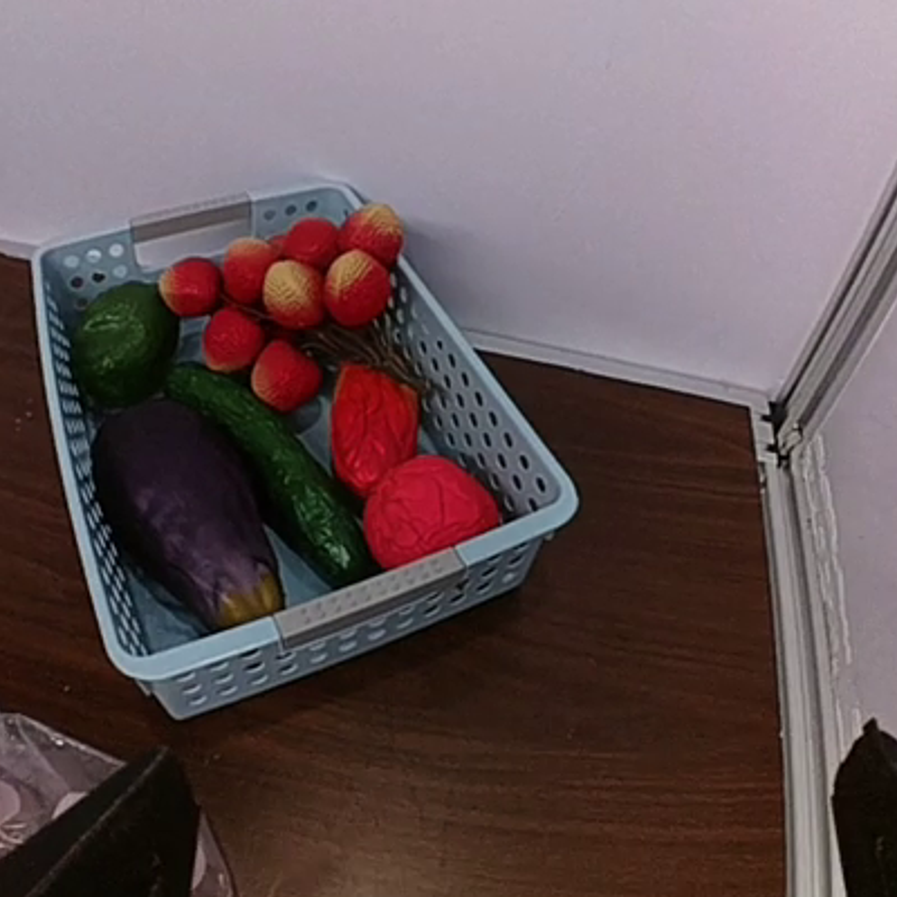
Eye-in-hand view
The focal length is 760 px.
Query: In the picture, would the purple eggplant be moved right or left to get to the cucumber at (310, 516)?
(A) right
(B) left
Result: A
Query: Should the gripper move right or left so that it ends up farther from the blue basket at (191, 671)?
(A) left
(B) right
Result: B
Query: Is the cucumber located up or down from the blue basket at (191, 671), as seen in the picture?
(A) up
(B) down
Result: A
Query: Which way does the blue basket at (191, 671) have to go in the picture to reach the purple eggplant? Up or down?
(A) down
(B) up
Result: B
